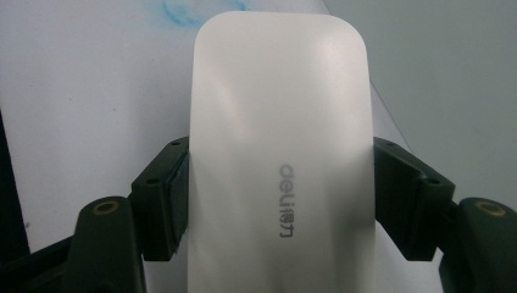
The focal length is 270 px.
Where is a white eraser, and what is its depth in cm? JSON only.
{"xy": [282, 227], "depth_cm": 8.5}
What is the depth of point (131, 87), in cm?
13.1
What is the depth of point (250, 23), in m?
0.087
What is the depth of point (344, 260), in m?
0.086
